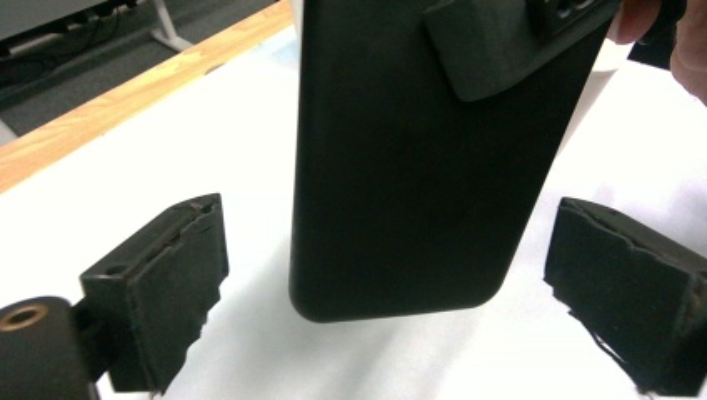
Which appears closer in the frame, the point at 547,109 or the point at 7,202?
the point at 547,109

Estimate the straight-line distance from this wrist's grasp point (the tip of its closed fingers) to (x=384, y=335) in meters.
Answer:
0.125

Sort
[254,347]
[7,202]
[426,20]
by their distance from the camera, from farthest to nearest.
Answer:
[7,202], [254,347], [426,20]

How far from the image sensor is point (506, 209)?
0.096 meters

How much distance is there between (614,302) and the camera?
87 mm

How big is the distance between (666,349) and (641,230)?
27 mm

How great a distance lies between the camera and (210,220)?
4.05 inches

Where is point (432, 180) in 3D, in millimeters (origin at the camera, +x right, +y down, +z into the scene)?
(19, -5, 86)

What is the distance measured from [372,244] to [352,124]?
0.032m

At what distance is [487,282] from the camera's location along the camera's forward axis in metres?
0.114

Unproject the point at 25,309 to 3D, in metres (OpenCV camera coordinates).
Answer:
(-0.066, 0.022, 0.072)

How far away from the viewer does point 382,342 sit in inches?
8.35

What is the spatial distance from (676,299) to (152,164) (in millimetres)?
336

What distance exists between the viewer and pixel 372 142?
0.079 metres

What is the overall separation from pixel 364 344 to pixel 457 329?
57mm

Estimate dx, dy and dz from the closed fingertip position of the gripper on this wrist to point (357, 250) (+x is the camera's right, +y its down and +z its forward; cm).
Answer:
(-0.9, 0.5, -2.2)

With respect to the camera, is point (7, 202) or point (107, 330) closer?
point (107, 330)

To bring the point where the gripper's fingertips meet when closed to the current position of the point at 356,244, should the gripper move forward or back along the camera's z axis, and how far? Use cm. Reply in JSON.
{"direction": "back", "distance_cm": 2.3}

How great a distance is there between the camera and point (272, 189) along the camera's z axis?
0.941ft

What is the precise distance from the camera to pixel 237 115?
0.345m

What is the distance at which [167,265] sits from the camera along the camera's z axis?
84mm

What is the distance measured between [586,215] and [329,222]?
0.227 feet

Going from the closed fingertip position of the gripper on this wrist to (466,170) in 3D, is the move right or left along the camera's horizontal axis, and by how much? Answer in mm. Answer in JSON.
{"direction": "right", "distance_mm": 18}

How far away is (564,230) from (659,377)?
40mm

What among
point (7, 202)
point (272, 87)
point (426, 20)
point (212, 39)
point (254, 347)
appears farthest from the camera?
point (212, 39)

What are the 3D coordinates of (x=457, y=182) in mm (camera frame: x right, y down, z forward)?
(25, -4, 88)
